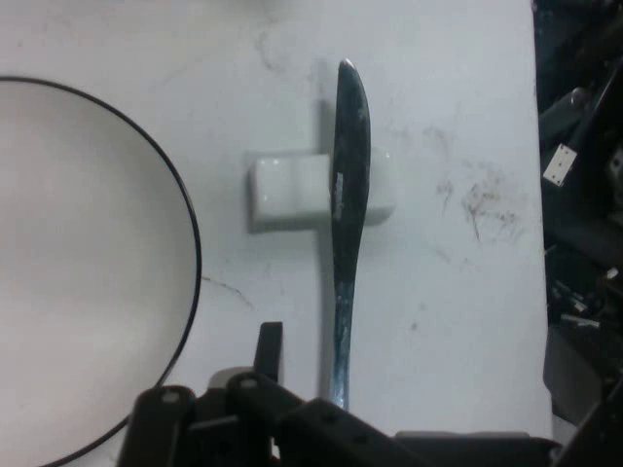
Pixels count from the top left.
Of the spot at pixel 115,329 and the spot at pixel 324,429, the spot at pixel 324,429 is higher.
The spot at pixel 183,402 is 18 cm above the table.
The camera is 30 cm above the table.
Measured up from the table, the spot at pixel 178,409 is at 18 cm.
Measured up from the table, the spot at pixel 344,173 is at 2 cm.
